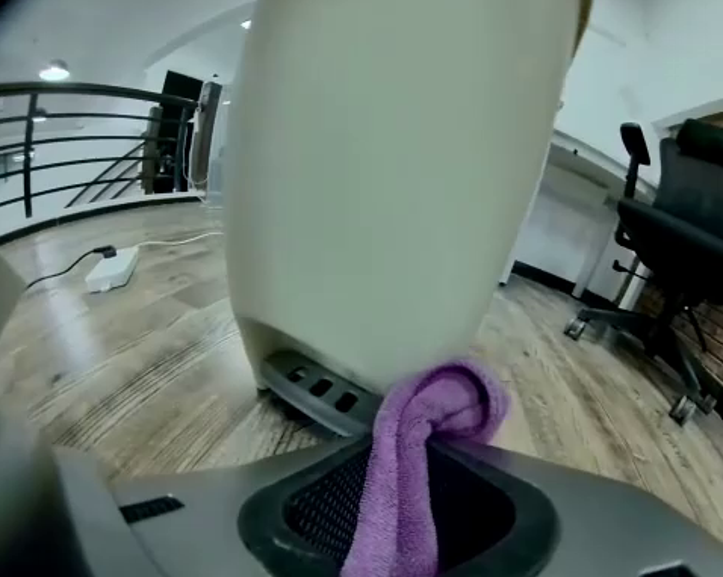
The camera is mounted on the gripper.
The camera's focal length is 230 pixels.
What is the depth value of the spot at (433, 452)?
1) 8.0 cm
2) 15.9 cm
1)

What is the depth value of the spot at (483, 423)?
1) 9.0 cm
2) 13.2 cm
1)

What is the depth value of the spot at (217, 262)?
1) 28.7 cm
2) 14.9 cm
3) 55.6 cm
3)

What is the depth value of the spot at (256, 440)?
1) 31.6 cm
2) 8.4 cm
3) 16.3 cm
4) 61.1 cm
3)

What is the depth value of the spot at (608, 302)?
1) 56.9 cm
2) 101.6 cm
2)

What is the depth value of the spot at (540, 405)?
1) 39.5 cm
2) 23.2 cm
2)

